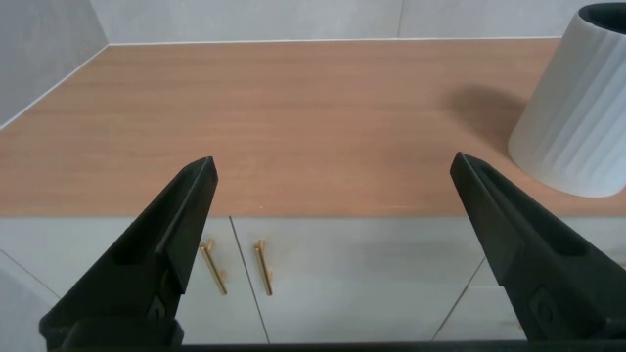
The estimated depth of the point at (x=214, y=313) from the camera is seventy-two centimetres.
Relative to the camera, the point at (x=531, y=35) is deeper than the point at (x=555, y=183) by forty-two centimetres.
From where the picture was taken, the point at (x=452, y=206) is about forty-one centimetres away.
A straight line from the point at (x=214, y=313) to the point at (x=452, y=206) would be fifty-eight centimetres long.
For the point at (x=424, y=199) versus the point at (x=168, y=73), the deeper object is the point at (x=168, y=73).
